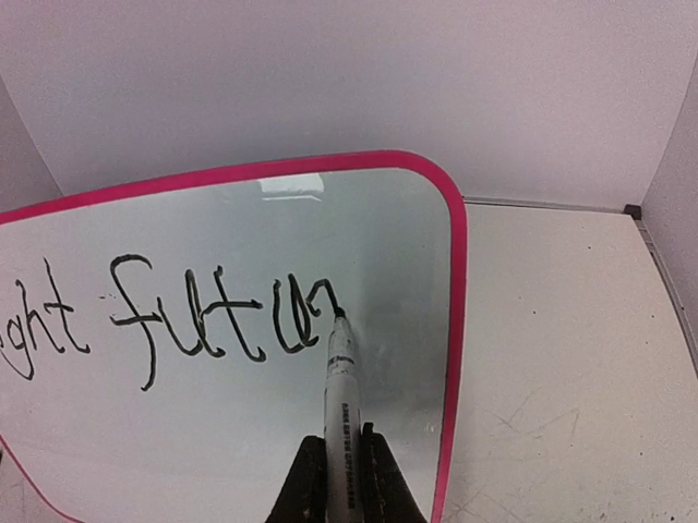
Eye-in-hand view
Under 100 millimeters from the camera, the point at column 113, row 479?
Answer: nope
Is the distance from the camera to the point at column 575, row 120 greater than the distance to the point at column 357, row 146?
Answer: nope
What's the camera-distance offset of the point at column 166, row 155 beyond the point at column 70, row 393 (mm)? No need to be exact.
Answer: roughly 427 millimeters
